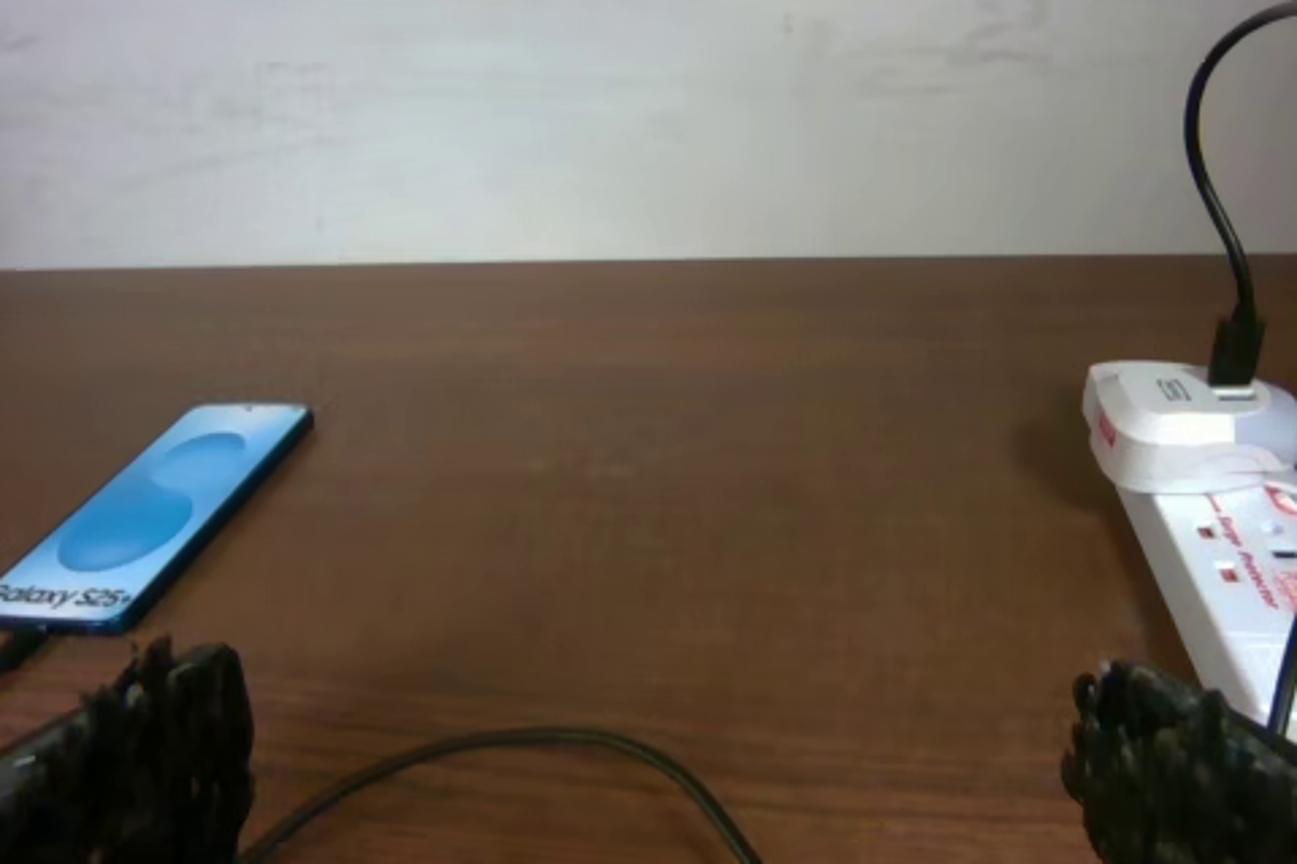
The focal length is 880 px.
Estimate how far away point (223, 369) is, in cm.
53.7
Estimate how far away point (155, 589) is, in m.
0.360
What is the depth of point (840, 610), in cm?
33.5
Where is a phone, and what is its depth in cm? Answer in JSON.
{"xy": [85, 583], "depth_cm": 36.0}
